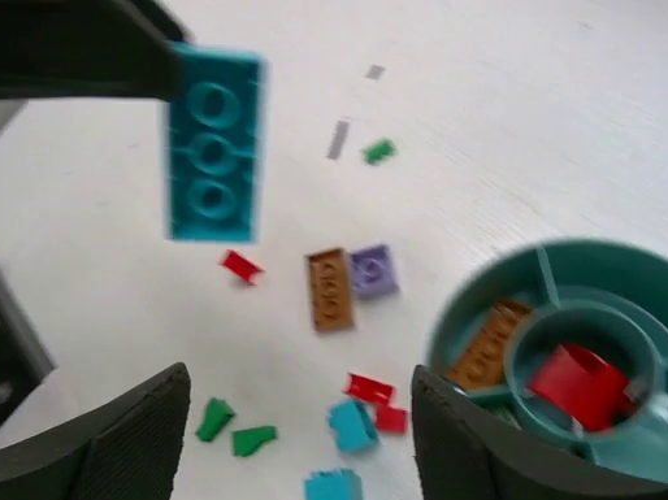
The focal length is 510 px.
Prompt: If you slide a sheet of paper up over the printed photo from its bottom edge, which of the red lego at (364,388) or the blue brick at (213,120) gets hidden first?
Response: The red lego.

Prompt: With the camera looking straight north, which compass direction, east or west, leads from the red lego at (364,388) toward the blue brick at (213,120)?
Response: West.

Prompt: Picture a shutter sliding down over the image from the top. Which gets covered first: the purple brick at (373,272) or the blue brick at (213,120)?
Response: The blue brick.

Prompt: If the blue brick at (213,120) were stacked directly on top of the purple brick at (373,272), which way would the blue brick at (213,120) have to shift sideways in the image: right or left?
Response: Right.

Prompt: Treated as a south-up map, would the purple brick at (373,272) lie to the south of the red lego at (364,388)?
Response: Yes.

